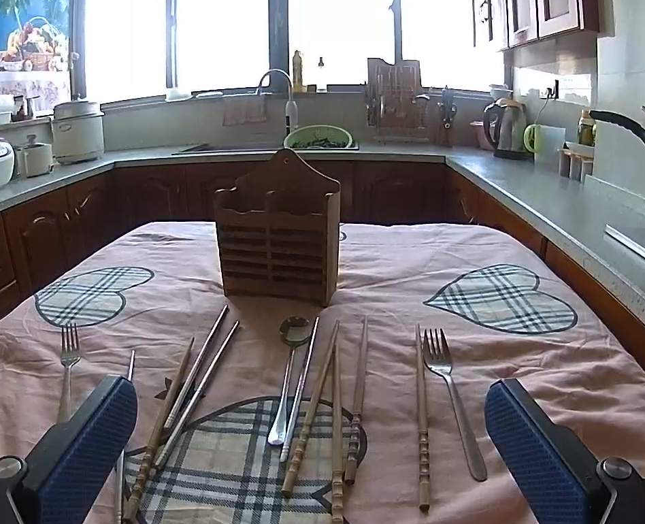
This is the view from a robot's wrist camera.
Query: What's the spatial distance between the chopsticks at <337, 444> and the wooden utensil holder at <277, 236>? [mm] A rough figure will do. Answer in a sentence.
Result: It comes to 256 mm.
Query: I need to know which is nearer the camera, the wooden utensil holder at <277, 236> or the chopsticks at <337, 444>. Answer in a sentence.
Result: That would be the chopsticks.
Query: What's the range from the camera to the spoon at <290, 376>? [mm] A rough figure will do. Answer in a sentence.
Result: I'd estimate 363 mm.
Query: From the camera's point of view, is the point at <458, 332> or the single wooden chopstick at <422, 431> farther away? Answer in a sentence.
Result: I think the point at <458, 332>.
Query: If I'm looking through this camera, how far away is the point at <579, 431>? [mm] A rough figure will do. Tell me briefly.
Result: Depth: 269 mm.
Query: Where along the depth axis is the point at <128, 199>, counting from the camera? [mm] A rough figure will do. Tell me briefly.
Result: Depth: 1717 mm.
Query: Which has the larger depth value, the point at <412, 52> or the point at <584, 204>? Tell me briefly.
Result: The point at <412, 52>, I'd say.
Query: Report the point-to-point distance between the single wooden chopstick at <422, 431> and the spoon at <290, 376>. [mm] A rough figure will do. Tell me briefly.
Result: About 128 mm, straight-line.
